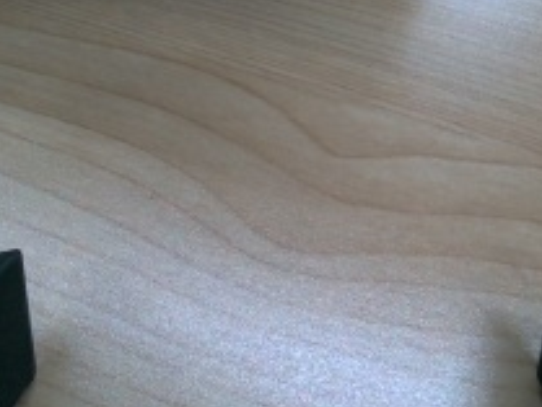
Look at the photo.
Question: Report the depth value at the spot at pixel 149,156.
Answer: around 0.151 m

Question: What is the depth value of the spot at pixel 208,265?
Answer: around 0.136 m

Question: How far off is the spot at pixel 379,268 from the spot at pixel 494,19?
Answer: around 0.103 m

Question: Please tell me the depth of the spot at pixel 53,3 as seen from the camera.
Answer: around 0.184 m

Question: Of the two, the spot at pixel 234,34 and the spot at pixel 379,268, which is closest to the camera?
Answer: the spot at pixel 379,268

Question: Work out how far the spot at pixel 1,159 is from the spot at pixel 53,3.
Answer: around 0.065 m

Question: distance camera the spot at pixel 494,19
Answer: around 0.193 m

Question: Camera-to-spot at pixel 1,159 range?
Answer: around 0.147 m

